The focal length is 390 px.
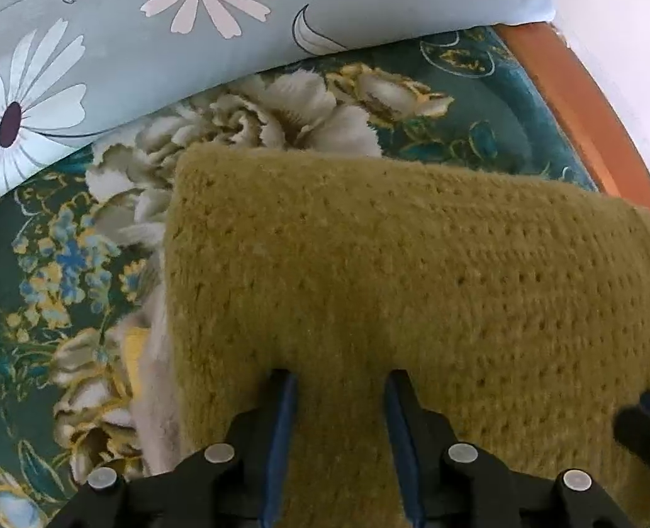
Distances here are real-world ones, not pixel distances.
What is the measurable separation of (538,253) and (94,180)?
1.123ft

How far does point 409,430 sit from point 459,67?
0.442m

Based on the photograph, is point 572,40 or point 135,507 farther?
point 572,40

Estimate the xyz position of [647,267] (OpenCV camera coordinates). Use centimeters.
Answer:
(17.2, 0.0, 15.3)

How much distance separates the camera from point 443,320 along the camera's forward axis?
127 mm

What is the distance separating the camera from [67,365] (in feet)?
0.845

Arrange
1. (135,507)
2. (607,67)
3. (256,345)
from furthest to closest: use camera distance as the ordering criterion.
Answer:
(607,67)
(256,345)
(135,507)

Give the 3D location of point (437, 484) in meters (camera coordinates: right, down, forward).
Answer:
(0.025, 0.049, 0.074)

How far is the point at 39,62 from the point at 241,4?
20.9 centimetres

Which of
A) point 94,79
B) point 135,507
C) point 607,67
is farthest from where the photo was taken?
point 607,67

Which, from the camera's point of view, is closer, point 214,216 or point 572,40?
point 214,216

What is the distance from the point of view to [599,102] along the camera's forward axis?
17.20 inches

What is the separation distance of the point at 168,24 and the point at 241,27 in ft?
0.234

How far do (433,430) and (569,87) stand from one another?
21.89 inches

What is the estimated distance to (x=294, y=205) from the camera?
0.128m

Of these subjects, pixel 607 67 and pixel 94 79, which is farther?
pixel 607 67

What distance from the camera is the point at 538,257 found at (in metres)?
0.139

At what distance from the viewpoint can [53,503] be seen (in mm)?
225

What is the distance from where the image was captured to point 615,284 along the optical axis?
0.471ft

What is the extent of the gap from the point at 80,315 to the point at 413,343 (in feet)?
0.894

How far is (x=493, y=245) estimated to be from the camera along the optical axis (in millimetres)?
136

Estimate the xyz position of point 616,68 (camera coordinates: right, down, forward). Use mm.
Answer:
(1089, -748, 1009)

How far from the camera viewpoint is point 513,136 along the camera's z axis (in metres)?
0.390
